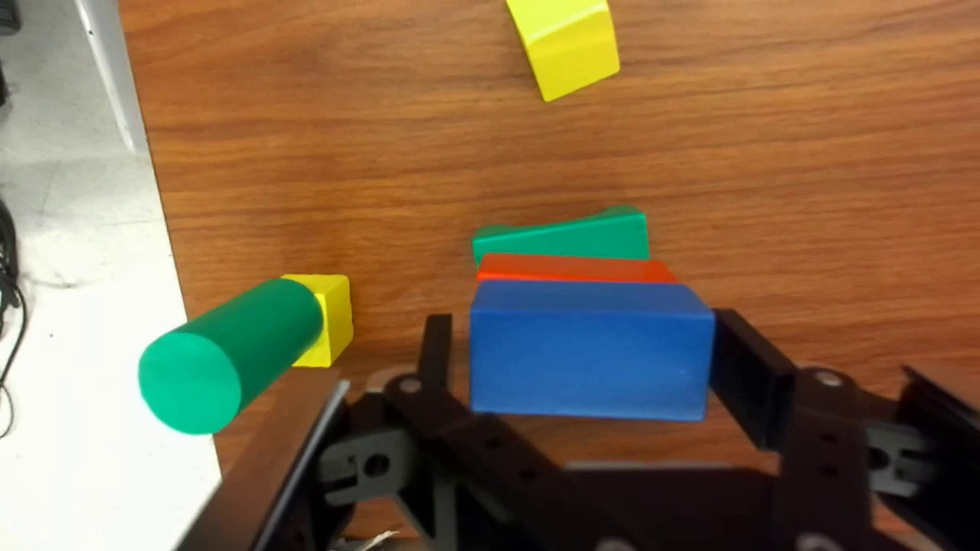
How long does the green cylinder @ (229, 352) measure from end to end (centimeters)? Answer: 6.5
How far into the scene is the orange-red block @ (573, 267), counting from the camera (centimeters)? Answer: 17.6
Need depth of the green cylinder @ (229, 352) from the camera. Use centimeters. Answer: 14.9
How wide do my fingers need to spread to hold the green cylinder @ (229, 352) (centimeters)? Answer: 2.9
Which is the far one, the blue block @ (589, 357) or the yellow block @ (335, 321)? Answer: yellow block
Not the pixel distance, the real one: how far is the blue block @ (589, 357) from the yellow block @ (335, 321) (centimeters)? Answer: 11.6
